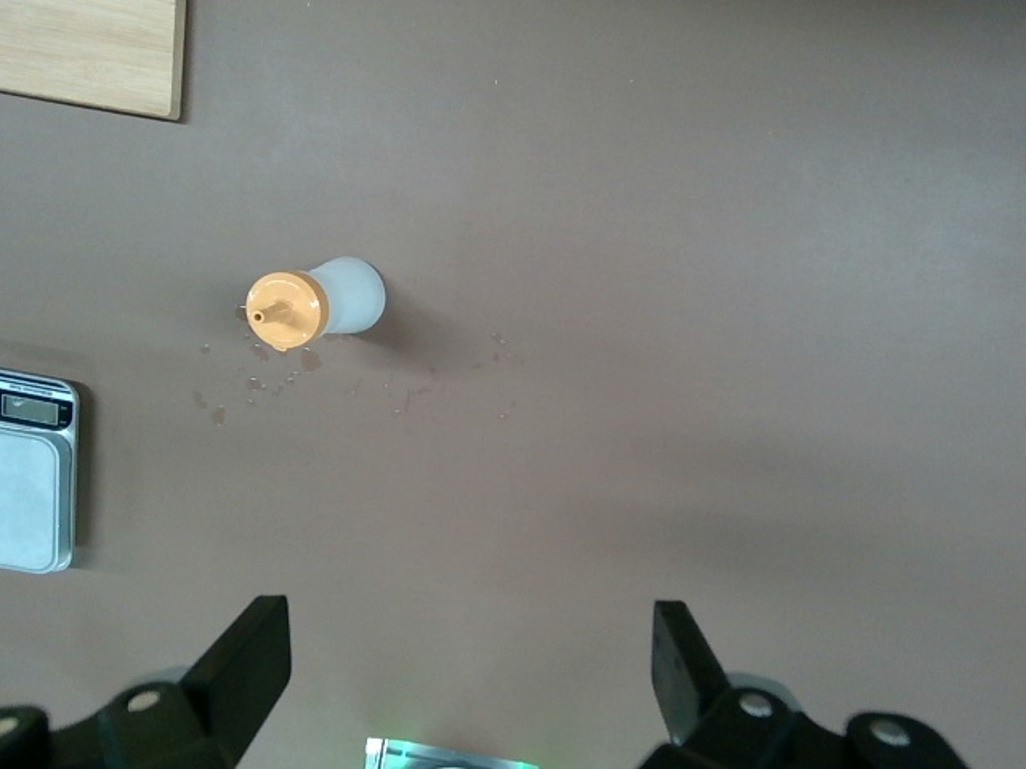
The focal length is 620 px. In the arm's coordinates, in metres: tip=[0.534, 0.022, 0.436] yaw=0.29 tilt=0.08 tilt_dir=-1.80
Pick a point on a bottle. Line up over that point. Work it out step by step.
Bottle: at (313, 303)
Going straight down, the gripper lands at: (518, 366)
Offset right in the image ≈ -0.137 m
Offset up in the image ≈ 0.069 m
Image right, in the arm's axes = (cos(yaw), sin(yaw)) = (cos(0.29), sin(0.29)) = (0.958, 0.286)
Image up, in the arm's axes = (-sin(yaw), cos(yaw)) = (-0.286, 0.958)
Move = offset right · image right + offset up · image up = -0.137 · (0.958, 0.286) + 0.069 · (-0.286, 0.958) = (-0.151, 0.027) m
Goal = tip + move = (0.534, 0.022) + (-0.151, 0.027) = (0.383, 0.049) m
Distance to move = √((-0.151)² + 0.027²) = 0.153 m
Lined up to begin with (within 0.02 m)? 0.153 ≥ 0.02, so no
